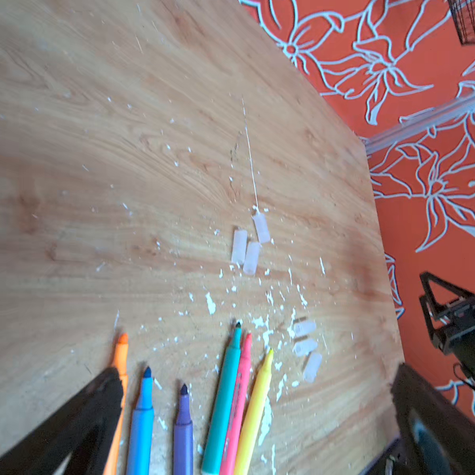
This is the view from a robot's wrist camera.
Sorting items by how far they are from the camera, farthest first, does the orange pen near (121, 347) come after the yellow pen near (261, 386)? Return JSON.
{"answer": "yes"}
To shift a digital zoom from framing the orange pen near (121, 347) to framing the pink pen near (245, 361), which horizontal direction must the view pan in the image, left or right? Return JSON.
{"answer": "right"}
Which sits closer to the frame's right border: the pink pen near (245, 361) or the orange pen near (121, 347)? Return JSON.
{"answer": "the pink pen"}
